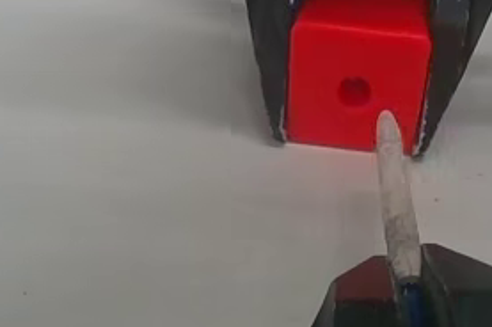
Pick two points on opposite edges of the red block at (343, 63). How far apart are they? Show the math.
Physical span ≈ 2.9 cm
Opposite edges: (290, 58), (426, 73)
Apparent span = √((426 - 290)² + (73 - 58)²) = 137 px
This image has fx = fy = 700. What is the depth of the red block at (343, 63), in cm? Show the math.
Depth = focal length × physical span / apparent span = 700 × 2.9 / 137 = 14.8 cm
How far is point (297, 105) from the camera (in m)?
0.156
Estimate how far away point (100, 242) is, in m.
0.129
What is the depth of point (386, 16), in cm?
15.1
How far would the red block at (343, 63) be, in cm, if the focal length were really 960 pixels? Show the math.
Depth = focal length × physical span / apparent span = 960 × 2.9 / 137 = 20.3 cm
